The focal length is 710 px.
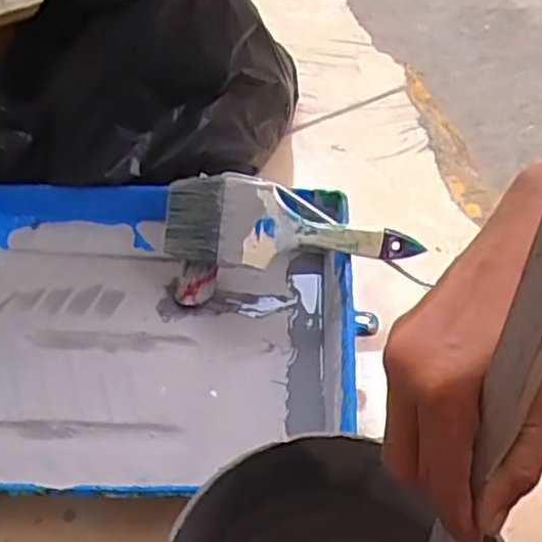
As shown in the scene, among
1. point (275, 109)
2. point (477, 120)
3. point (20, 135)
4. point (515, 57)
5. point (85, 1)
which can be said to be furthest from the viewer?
point (515, 57)

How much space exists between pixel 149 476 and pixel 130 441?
1.48 inches

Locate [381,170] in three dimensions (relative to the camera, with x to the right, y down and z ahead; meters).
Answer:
(0.119, -0.108, 0.768)

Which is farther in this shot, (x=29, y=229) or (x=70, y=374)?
(x=29, y=229)

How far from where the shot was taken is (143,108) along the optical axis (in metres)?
0.631

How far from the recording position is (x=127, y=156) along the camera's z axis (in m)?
0.649

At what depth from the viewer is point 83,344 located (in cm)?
60.6

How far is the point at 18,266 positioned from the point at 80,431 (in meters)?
0.176

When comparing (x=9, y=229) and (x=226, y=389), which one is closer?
(x=226, y=389)

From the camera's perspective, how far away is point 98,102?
622mm

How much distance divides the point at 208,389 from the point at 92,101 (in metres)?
0.262

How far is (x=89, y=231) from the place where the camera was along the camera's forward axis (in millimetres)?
673

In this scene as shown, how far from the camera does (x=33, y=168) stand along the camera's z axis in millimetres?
643

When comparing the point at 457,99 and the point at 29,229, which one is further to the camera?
the point at 457,99

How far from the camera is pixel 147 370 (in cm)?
59.0

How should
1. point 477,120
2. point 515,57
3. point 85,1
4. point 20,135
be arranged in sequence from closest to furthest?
1. point 85,1
2. point 20,135
3. point 477,120
4. point 515,57

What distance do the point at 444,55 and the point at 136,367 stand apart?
29.62 inches

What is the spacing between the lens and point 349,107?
2.727 ft

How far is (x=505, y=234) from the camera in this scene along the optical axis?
0.282 meters

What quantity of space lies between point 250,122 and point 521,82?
23.02 inches

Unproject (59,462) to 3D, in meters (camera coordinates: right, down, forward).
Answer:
(-0.157, 0.143, 0.533)

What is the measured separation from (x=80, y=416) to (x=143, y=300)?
11.8 cm

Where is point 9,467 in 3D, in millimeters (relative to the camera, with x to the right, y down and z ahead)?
(-192, 145, 528)
